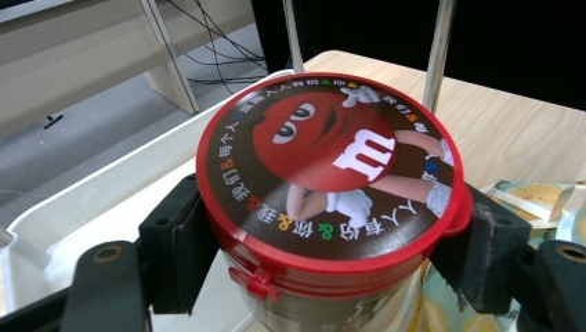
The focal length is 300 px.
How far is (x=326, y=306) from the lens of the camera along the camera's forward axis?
70 mm

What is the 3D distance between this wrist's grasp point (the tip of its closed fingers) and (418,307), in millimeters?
131

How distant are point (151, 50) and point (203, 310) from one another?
1.436 meters

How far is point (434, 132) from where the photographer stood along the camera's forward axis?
81 mm

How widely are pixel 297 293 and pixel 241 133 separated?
1.66 inches

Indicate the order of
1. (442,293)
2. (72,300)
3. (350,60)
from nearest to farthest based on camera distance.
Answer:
(72,300)
(442,293)
(350,60)

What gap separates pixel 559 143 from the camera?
1.025 feet

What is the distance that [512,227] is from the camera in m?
0.066

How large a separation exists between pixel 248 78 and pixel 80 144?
3.283 feet

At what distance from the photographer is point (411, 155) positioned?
0.075 m

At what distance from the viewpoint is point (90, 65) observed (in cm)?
124.6

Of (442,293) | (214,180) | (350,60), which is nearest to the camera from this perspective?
(214,180)

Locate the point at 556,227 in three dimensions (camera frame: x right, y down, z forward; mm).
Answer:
(153, 36, 173)

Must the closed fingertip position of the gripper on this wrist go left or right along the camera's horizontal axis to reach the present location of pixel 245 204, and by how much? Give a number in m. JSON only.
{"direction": "left", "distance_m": 0.020}

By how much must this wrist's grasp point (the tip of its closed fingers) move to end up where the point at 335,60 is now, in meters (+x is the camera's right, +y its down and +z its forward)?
(0.062, -0.189, 0.400)

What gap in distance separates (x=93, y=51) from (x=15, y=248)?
1.287 meters

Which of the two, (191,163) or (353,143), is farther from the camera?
(191,163)

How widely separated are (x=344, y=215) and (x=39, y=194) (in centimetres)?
179.1

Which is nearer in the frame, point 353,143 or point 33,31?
point 353,143

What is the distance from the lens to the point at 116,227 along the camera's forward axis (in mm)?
274

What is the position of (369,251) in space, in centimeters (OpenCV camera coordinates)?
(1.5, 1.7, 6.0)

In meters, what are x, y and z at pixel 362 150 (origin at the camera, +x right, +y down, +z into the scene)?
(0.017, -0.004, 0.075)

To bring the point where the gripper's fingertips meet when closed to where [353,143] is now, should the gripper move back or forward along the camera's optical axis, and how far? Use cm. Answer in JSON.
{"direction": "back", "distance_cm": 3.7}

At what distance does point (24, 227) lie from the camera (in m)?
0.248

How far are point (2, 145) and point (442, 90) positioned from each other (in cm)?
232.6

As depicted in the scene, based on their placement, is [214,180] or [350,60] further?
[350,60]

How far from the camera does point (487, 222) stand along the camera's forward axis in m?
0.068
